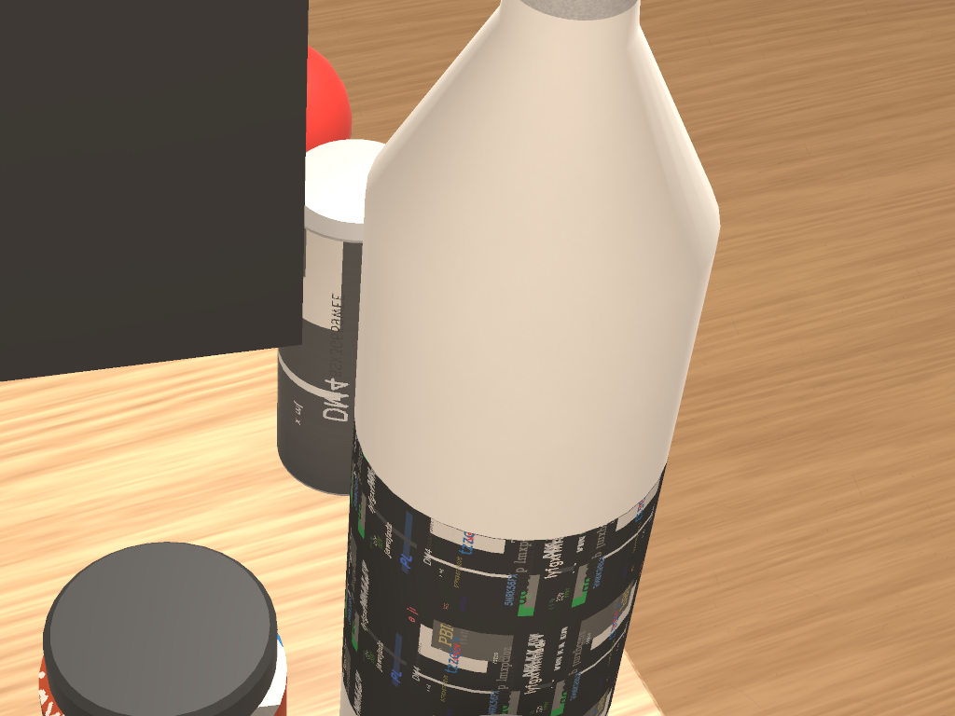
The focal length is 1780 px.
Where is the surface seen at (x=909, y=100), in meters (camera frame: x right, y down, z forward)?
(0.474, -0.282, 1.945)

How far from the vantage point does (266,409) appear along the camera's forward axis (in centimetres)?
70.1

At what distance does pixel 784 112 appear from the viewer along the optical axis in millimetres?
1910

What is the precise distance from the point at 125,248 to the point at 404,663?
14.8 cm

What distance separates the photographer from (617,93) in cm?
39.6

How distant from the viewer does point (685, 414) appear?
1.568 m

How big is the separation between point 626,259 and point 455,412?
0.195ft

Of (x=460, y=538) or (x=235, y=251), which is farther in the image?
(x=235, y=251)

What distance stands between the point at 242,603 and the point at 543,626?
8.3 cm

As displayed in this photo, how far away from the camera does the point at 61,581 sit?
632mm

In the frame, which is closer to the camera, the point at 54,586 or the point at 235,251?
the point at 235,251

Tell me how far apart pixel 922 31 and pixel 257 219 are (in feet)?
5.427

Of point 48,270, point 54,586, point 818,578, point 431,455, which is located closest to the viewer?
point 431,455

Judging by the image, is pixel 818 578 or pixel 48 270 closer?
pixel 48 270

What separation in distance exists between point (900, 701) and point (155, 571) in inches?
39.47

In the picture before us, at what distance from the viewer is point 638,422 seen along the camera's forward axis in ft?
1.458

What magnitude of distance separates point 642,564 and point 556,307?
0.431 feet

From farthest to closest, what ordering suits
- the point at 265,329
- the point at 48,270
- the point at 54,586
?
the point at 54,586
the point at 265,329
the point at 48,270

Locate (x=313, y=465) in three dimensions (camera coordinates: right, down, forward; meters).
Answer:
(-0.061, 0.040, 0.658)

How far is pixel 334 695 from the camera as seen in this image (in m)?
0.607

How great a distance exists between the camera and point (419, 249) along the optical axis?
41.3 centimetres

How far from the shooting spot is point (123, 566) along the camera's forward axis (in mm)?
474

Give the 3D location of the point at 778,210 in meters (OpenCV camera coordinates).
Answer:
(0.303, -0.149, 1.787)
